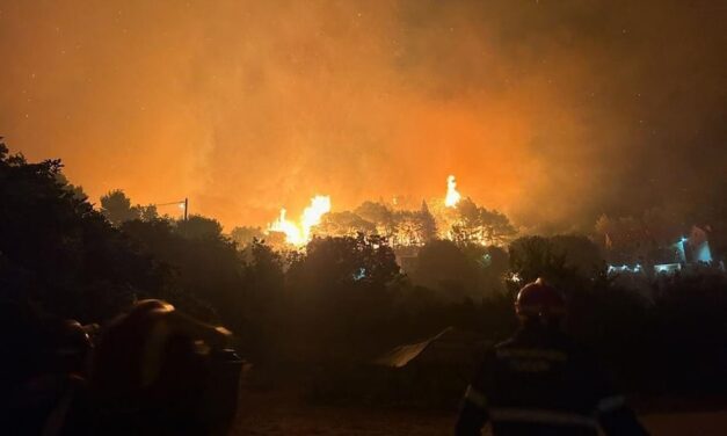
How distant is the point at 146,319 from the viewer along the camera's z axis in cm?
261

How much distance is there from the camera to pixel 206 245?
4931 centimetres

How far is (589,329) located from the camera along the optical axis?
1157 inches

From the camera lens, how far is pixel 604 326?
2895cm

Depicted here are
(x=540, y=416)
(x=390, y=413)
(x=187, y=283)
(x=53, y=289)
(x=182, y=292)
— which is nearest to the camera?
(x=540, y=416)

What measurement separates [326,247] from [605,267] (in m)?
21.5

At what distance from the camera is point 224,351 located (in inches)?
117

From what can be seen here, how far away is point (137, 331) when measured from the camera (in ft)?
8.45

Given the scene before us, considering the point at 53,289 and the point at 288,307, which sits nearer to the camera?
the point at 53,289

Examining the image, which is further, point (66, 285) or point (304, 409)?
point (304, 409)

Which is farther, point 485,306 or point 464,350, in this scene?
point 485,306

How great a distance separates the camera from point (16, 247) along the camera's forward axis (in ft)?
60.2

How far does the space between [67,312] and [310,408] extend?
9.66 meters

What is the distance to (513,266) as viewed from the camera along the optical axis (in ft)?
120

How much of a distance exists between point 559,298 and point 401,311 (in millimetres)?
36283

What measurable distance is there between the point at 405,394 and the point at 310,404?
13.2 ft

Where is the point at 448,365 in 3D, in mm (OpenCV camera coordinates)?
(3597, 6282, 24156)

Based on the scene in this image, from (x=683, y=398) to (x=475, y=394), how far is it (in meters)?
25.0

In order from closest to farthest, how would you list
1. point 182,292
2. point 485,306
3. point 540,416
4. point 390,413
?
point 540,416 → point 390,413 → point 182,292 → point 485,306

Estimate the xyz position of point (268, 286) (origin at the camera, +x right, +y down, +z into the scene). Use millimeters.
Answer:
(-7061, 5123, 42219)

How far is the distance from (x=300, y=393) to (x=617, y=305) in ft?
58.0

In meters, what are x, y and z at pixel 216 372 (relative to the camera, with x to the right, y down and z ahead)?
(-0.74, 0.78, 2.86)

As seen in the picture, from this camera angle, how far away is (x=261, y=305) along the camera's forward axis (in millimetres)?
40844
